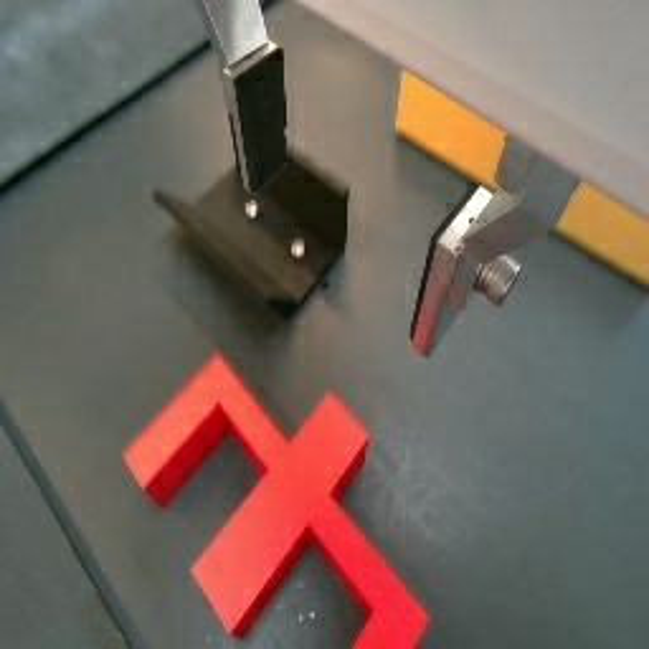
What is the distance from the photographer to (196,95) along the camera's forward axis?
1.338 ft

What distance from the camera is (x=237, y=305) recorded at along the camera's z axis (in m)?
0.293

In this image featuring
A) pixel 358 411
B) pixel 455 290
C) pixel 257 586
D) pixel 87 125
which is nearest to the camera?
pixel 455 290

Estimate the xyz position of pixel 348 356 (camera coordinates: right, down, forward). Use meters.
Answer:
(0.022, 0.017, 0.274)

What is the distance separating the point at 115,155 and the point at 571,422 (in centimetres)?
40.7

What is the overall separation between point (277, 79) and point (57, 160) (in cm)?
31.1

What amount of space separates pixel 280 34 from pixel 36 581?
445mm

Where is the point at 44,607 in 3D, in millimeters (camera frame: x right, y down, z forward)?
(-133, 103, 190)

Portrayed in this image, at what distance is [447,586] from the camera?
0.212 metres

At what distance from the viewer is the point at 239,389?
0.231m

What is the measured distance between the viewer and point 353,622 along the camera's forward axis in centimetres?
20.6

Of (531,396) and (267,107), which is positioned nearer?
(267,107)

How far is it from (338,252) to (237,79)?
16.8 centimetres

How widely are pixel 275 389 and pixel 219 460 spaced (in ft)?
0.160

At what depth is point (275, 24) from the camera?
0.466 metres

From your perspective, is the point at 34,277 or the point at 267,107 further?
the point at 34,277

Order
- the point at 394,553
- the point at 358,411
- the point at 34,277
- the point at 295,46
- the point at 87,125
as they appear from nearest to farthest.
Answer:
1. the point at 394,553
2. the point at 358,411
3. the point at 34,277
4. the point at 87,125
5. the point at 295,46

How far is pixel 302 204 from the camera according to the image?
12.21 inches

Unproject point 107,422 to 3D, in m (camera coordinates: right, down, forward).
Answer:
(-0.136, 0.048, 0.256)

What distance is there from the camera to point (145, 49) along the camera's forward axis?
15.94 inches

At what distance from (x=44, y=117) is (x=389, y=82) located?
0.333 m

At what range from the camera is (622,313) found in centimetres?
28.4

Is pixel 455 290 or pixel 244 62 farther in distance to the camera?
pixel 244 62
